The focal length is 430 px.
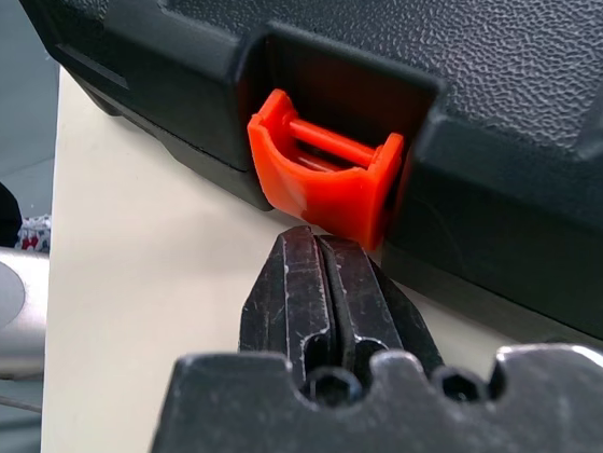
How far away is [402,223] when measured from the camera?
80 mm

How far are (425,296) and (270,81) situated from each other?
0.192 ft

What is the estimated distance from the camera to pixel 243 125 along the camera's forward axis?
83 mm

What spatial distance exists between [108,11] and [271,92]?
4.0 centimetres

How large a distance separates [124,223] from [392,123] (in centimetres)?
9.1

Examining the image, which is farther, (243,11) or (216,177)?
(216,177)

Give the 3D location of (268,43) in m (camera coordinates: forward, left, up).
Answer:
(0.078, 0.006, 0.034)

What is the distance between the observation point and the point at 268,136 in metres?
0.07

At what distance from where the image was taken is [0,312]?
0.27 meters

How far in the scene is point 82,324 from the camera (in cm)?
11.6

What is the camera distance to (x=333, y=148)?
78mm

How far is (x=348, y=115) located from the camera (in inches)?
3.13

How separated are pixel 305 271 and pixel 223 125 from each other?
34mm

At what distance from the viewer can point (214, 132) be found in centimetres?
9.0

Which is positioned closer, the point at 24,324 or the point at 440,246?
the point at 440,246

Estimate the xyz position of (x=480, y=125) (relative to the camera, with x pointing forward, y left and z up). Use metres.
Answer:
(0.065, -0.027, 0.015)

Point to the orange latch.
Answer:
(324, 173)

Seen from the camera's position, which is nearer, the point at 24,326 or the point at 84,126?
the point at 84,126
